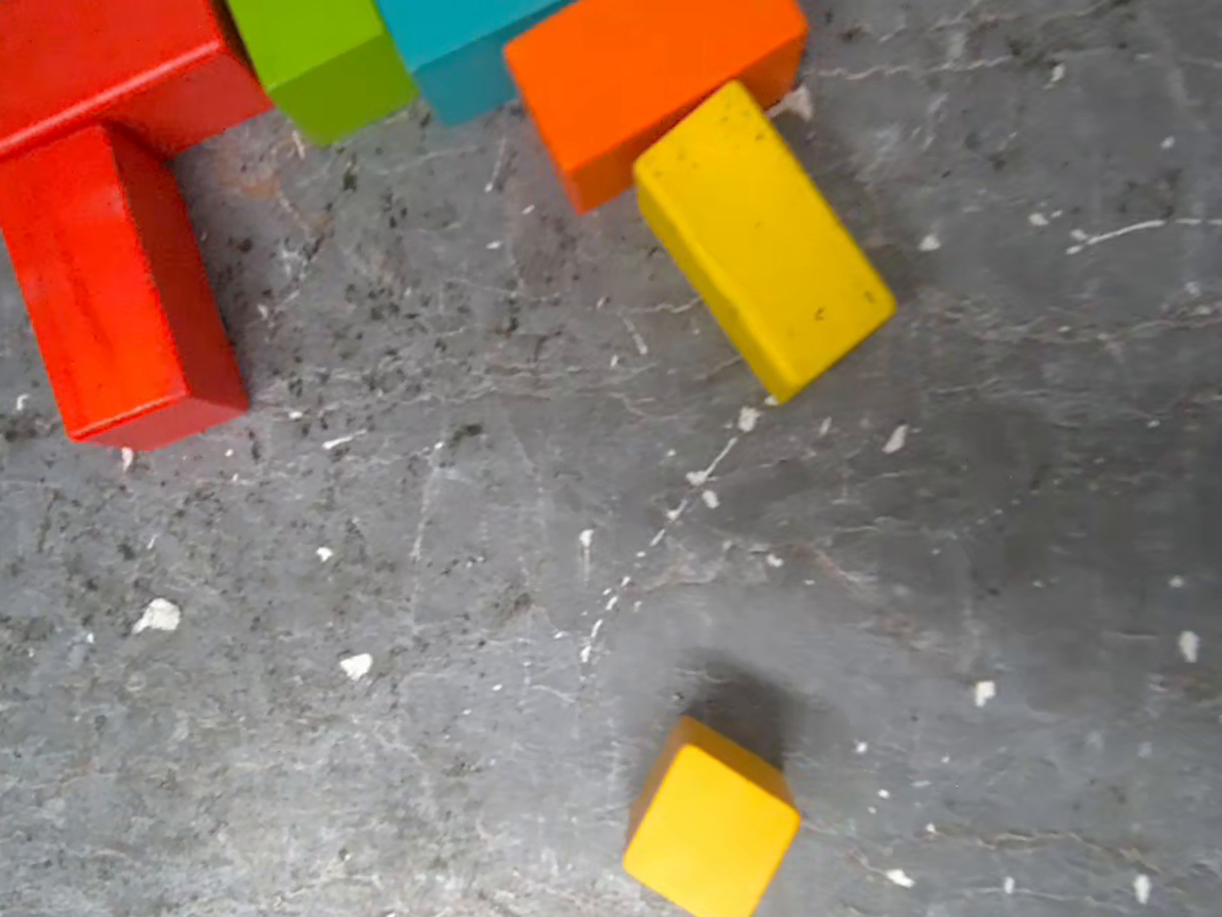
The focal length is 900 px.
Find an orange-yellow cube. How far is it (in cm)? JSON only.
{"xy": [711, 836], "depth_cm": 19.1}
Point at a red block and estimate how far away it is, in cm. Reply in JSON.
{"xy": [81, 198], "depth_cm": 19.4}
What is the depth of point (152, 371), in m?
0.19
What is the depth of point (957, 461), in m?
0.22
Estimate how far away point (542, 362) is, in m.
0.22
